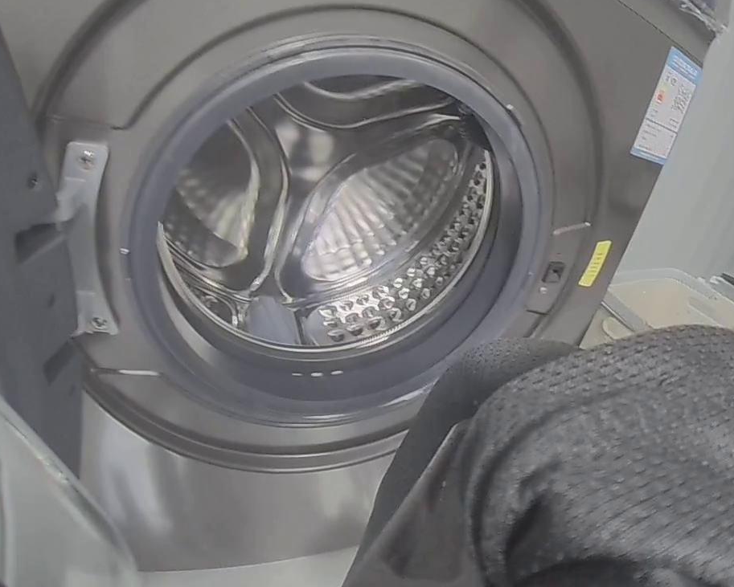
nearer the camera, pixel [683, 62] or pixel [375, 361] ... pixel [683, 62]
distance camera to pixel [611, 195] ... 13.4 inches
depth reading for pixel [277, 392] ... 15.1 inches
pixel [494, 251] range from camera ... 15.3 inches
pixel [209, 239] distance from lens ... 22.6 inches
